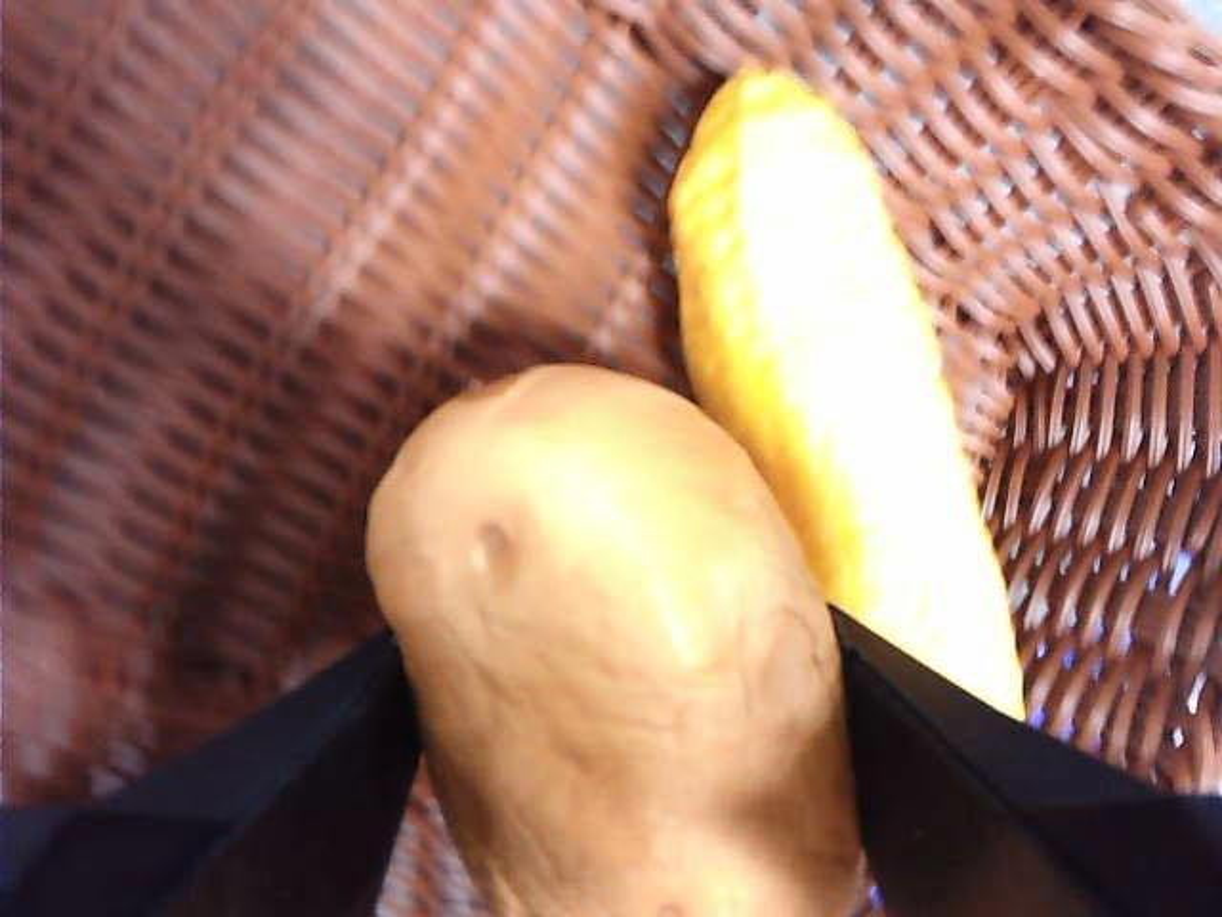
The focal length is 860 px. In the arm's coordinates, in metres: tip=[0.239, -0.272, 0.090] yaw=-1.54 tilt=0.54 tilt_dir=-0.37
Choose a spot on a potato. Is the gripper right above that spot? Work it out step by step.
Potato: at (621, 633)
Spot straight below the gripper: (625, 635)
Offset right in the image ≈ -0.010 m
Offset up in the image ≈ 0.003 m
Image right, in the arm's axes = (cos(yaw), sin(yaw)) = (cos(-1.54), sin(-1.54)) = (0.031, -1.000)
Image up, in the arm's axes = (-sin(yaw), cos(yaw)) = (1.000, 0.031)
Move = offset right · image right + offset up · image up = -0.010 · (0.031, -1.000) + 0.003 · (1.000, 0.031) = (0.003, 0.010) m
Goal = tip + move = (0.239, -0.272) + (0.003, 0.010) = (0.242, -0.262) m
Distance to move = √(0.003² + 0.010²) = 0.010 m
Lined up (within 0.02 m)? 0.010 < 0.02, so yes
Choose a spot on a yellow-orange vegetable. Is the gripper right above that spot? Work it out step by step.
Yellow-orange vegetable: at (841, 383)
Spot straight below the gripper: (625, 635)
Offset right in the image ≈ 0.036 m
Offset up in the image ≈ 0.040 m
Image right, in the arm's axes = (cos(yaw), sin(yaw)) = (cos(-1.54), sin(-1.54)) = (0.031, -1.000)
Image up, in the arm's axes = (-sin(yaw), cos(yaw)) = (1.000, 0.031)
Move = offset right · image right + offset up · image up = 0.036 · (0.031, -1.000) + 0.040 · (1.000, 0.031) = (0.041, -0.035) m
Goal = tip + move = (0.239, -0.272) + (0.041, -0.035) = (0.280, -0.307) m
Distance to move = √(0.041² + (-0.035)²) = 0.054 m
Lined up (within 0.02 m)? 0.054 ≥ 0.02, so no
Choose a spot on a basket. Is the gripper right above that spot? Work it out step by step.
Basket: at (251, 287)
Spot straight below the gripper: (625, 635)
Offset right in the image ≈ -0.059 m
Offset up in the image ≈ 0.058 m
Image right, in the arm's axes = (cos(yaw), sin(yaw)) = (cos(-1.54), sin(-1.54)) = (0.031, -1.000)
Image up, in the arm's axes = (-sin(yaw), cos(yaw)) = (1.000, 0.031)
Move = offset right · image right + offset up · image up = -0.059 · (0.031, -1.000) + 0.058 · (1.000, 0.031) = (0.056, 0.061) m
Goal = tip + move = (0.239, -0.272) + (0.056, 0.061) = (0.295, -0.211) m
Distance to move = √(0.056² + 0.061²) = 0.083 m
Lined up (within 0.02 m)? 0.083 ≥ 0.02, so no
